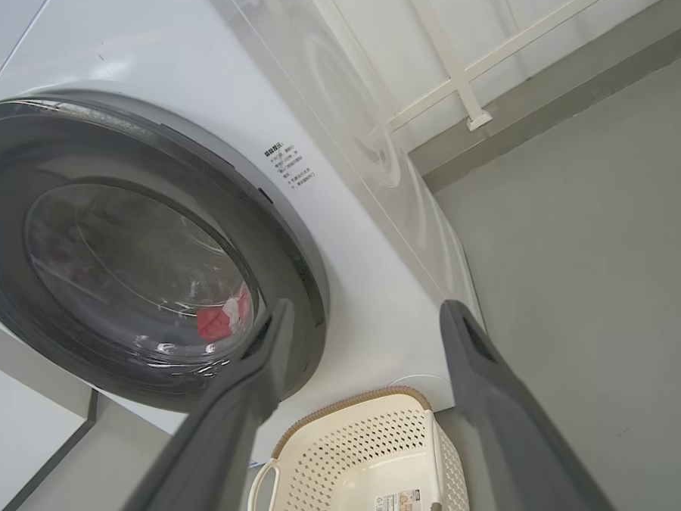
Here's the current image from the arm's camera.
Could you estimate how much farther pixel (263, 503) is from the camera than pixel (254, 260)? Answer in a sentence. Relative to pixel (254, 260), pixel (263, 503) is further back by 132 millimeters.
Identify the one closer to the camera: pixel (623, 93) or pixel (15, 123). Answer in a sentence. For pixel (623, 93) versus pixel (15, 123), closer to the camera is pixel (15, 123).
What's farther from the viewpoint: pixel (356, 356) or pixel (520, 294)? Answer in a sentence. Measured from the camera, the farther of pixel (356, 356) and pixel (520, 294) is pixel (520, 294).
What is the distance between the camera and pixel (308, 458)? Answer in a sentence. Pixel (308, 458) lies at roughly 622 millimeters from the camera.
Next, the distance between pixel (308, 458) and pixel (356, 356). Answer in a sentence. As the crow flies, pixel (308, 458) to pixel (356, 356) is 234 millimeters.
